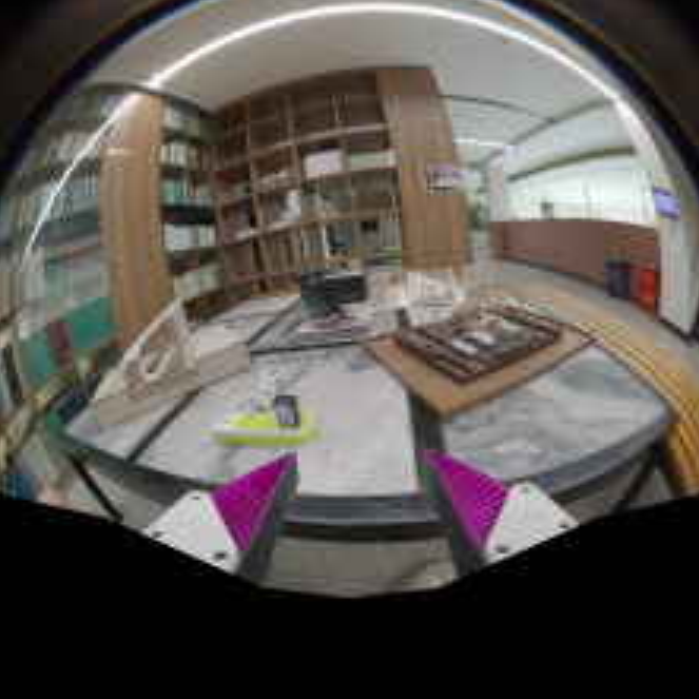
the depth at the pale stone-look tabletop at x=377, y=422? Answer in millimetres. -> 481 millimetres
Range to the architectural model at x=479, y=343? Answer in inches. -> 24.2 inches
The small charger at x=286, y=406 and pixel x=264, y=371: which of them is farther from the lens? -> pixel x=264, y=371
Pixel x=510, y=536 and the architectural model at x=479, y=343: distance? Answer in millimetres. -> 615 millimetres
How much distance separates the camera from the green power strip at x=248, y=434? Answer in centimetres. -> 45.9 centimetres
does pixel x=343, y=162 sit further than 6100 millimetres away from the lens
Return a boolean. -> false
